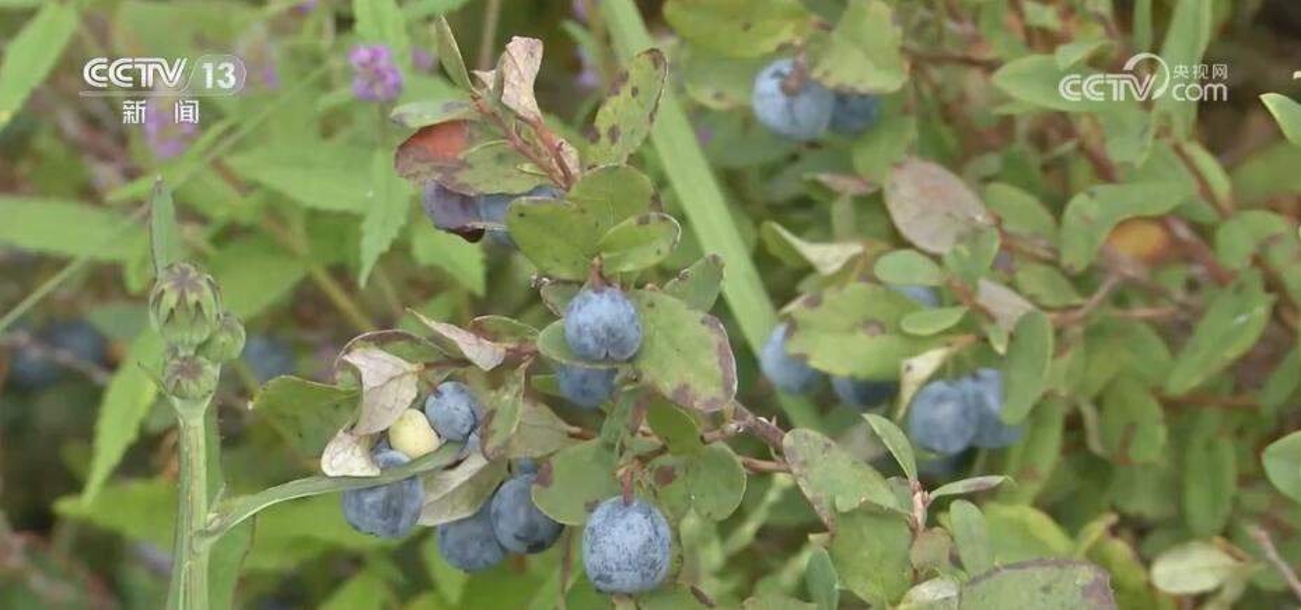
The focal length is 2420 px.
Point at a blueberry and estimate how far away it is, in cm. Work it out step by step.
Location: (626, 546)
Edges: (622, 498), (625, 592)
Apparent span = √((625 - 622)² + (592 - 498)²) = 94 px
Real span ≈ 1.2 cm
Depth = focal length × real span / apparent span = 2420 × 1.2 / 94 = 30.9 cm
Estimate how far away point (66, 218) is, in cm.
45.7
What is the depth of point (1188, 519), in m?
0.412
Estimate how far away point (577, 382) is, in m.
0.317
